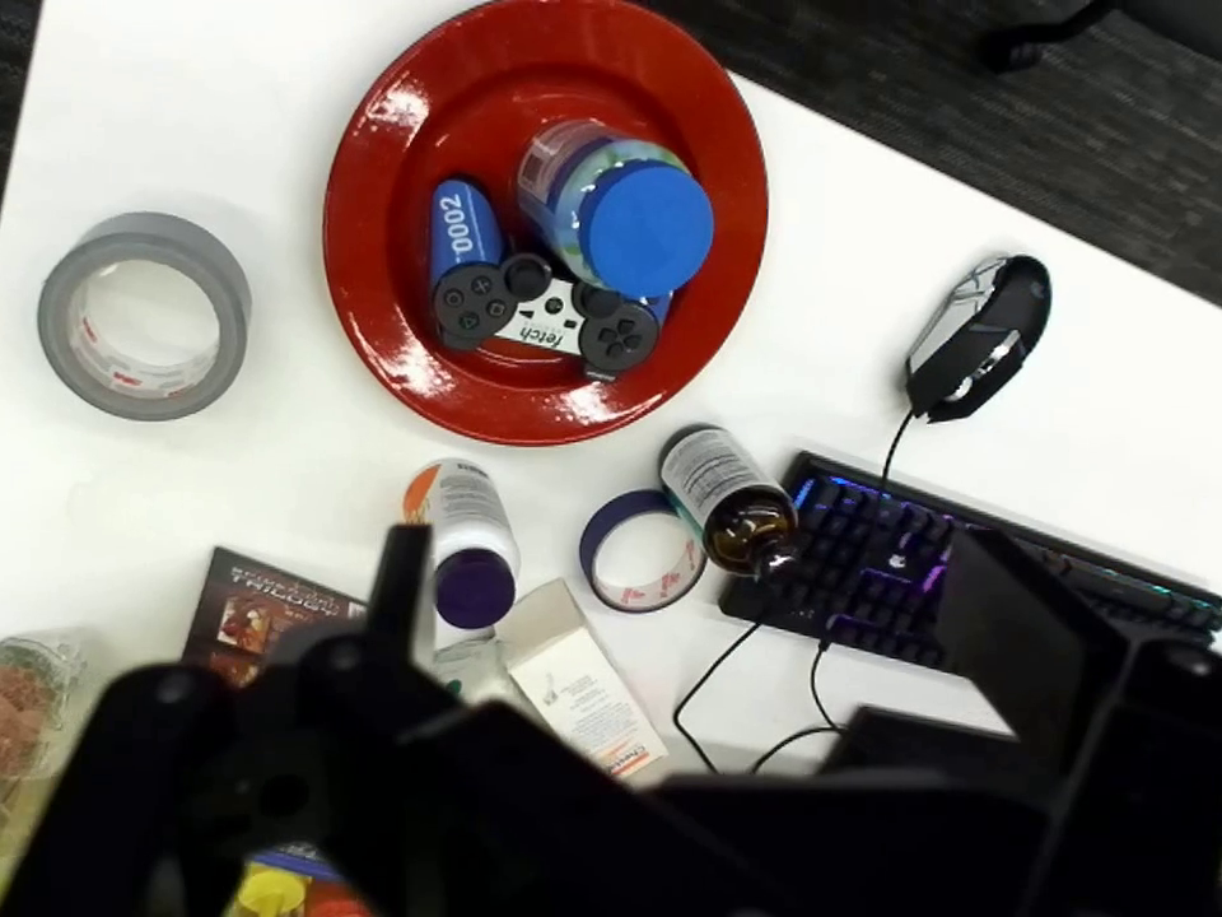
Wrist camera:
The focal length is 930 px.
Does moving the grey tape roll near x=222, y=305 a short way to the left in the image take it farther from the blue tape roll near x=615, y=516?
Yes
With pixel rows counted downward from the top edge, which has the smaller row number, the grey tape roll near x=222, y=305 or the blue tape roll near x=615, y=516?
The grey tape roll
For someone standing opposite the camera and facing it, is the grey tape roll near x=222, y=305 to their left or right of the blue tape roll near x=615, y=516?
Right
